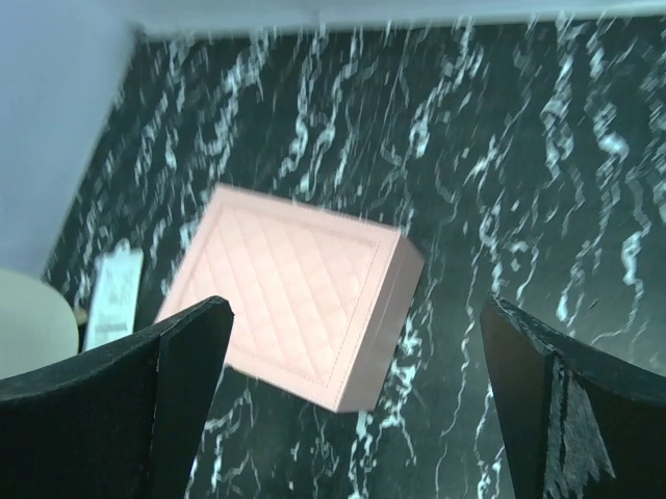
Could you check which is nearer to the camera, the spot at pixel (x=403, y=230) or the spot at pixel (x=59, y=465)?
Answer: Pretty sure it's the spot at pixel (x=59, y=465).
Could you tell me how far apart the spot at pixel (x=273, y=61) and the spot at pixel (x=298, y=432) really are? Roughly is fine.
Answer: My estimate is 531 mm.
From where the camera is, is the spot at pixel (x=70, y=31) the more distant one compared to the spot at pixel (x=138, y=282)? (Y/N)
Answer: Y
The spot at pixel (x=17, y=43) is how far from the camera? Roughly is fine.
Answer: Roughly 733 mm from the viewpoint.
Answer this for the image: the spot at pixel (x=273, y=61) closer to the camera than the spot at pixel (x=298, y=432)? (Y/N)
Answer: N
